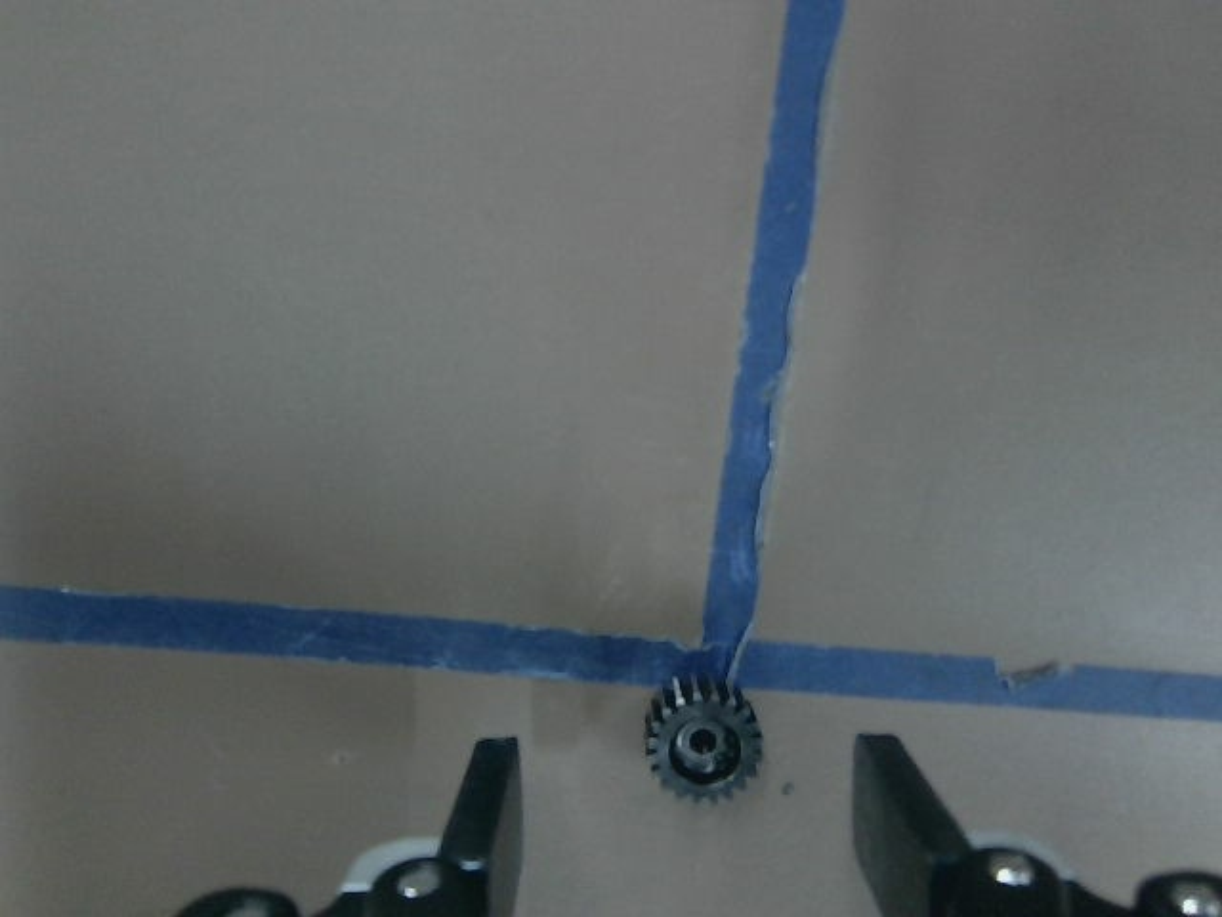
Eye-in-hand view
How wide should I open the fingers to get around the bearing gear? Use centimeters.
The bearing gear has a width of 2.3 cm.
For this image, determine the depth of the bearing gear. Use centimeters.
The picture puts the bearing gear at a depth of 17.7 cm.
